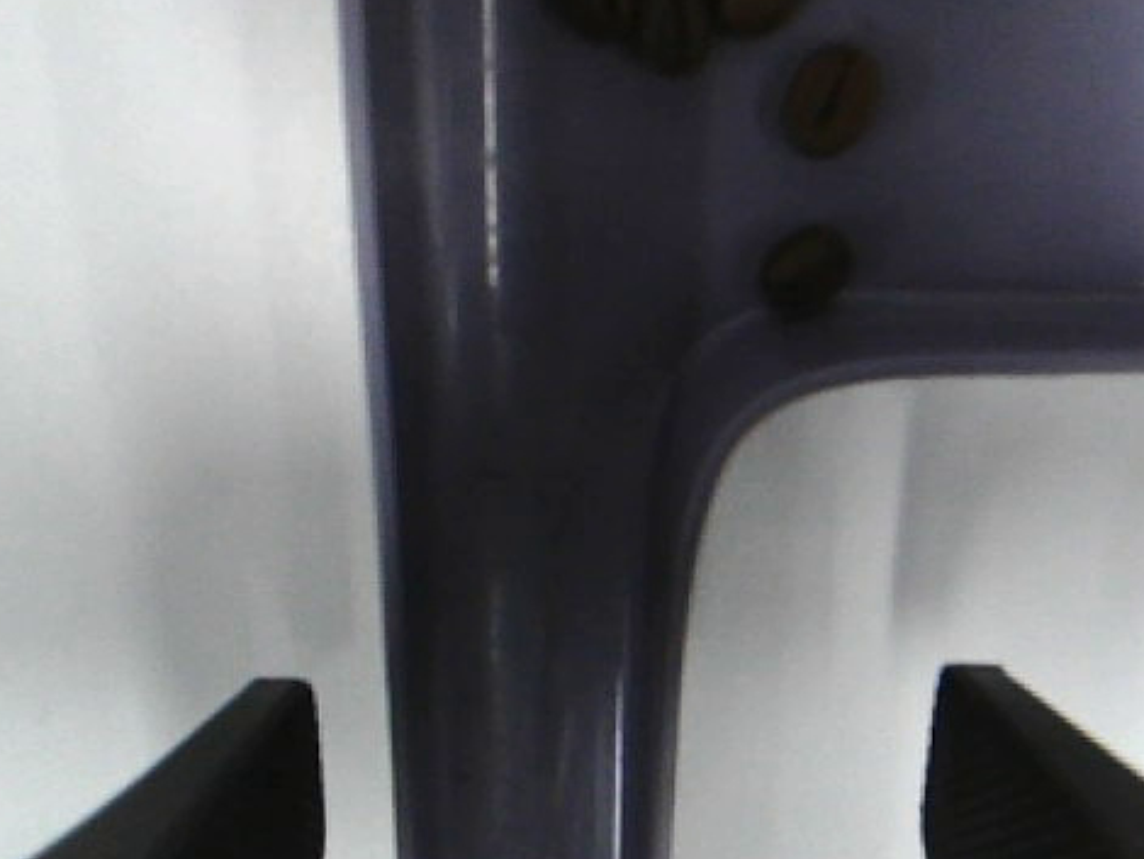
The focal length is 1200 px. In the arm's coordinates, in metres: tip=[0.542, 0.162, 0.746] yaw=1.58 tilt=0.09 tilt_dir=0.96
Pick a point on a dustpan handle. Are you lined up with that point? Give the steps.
Dustpan handle: pixel (514, 646)
Where the gripper would land: (601, 640)
Error right in the image ≈ -0.010 m
Error up in the image ≈ 0.000 m
Image right, in the arm's axes = (cos(yaw), sin(yaw)) = (cos(1.58), sin(1.58)) = (-0.009, 1.000)
Image up, in the arm's axes = (-sin(yaw), cos(yaw)) = (-1.000, -0.009)
Move = error right · image right + error up · image up = -0.010 · (-0.009, 1.000) + 0.000 · (-1.000, -0.009) = (0.000, -0.010) m
New position = tip + move = (0.542, 0.162) + (0.000, -0.010) = (0.542, 0.152) m
Distance to move = √(0.000² + (-0.010)²) = 0.010 m
Lined up (within 0.02 m)? 0.010 < 0.02, so yes
